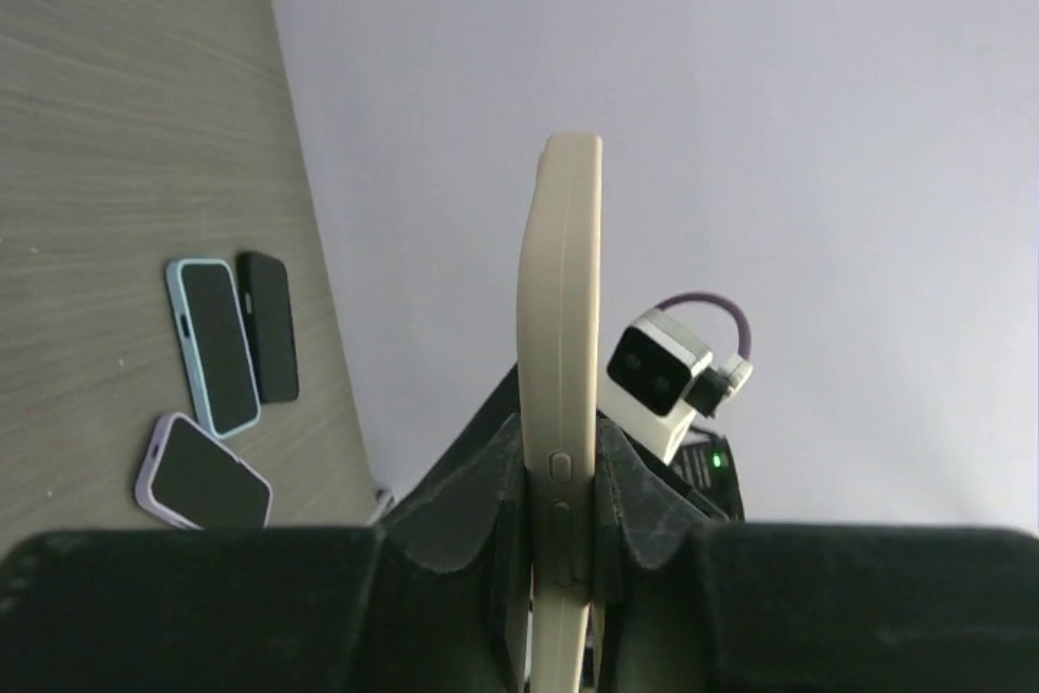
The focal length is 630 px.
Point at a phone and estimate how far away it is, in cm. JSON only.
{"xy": [201, 288], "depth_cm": 52.6}
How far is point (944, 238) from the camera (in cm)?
80.3
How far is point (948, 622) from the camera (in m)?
0.03
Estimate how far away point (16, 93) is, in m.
0.39
